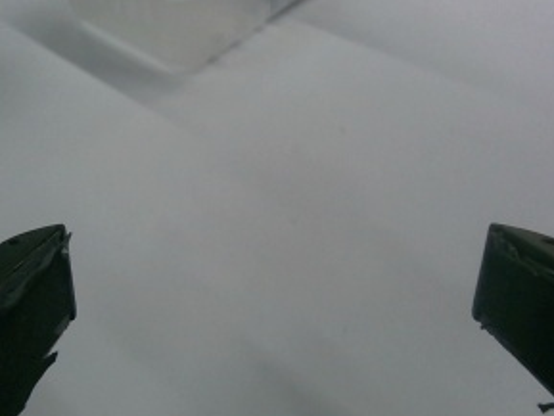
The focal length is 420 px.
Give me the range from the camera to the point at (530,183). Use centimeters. 23.4 centimeters
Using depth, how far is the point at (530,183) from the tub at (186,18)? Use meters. 0.209 meters
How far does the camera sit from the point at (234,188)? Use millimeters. 219 millimeters
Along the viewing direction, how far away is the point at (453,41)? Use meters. 0.311 meters
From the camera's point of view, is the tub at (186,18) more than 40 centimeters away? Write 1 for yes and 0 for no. 0
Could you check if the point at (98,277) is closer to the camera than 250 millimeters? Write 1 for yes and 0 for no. 1
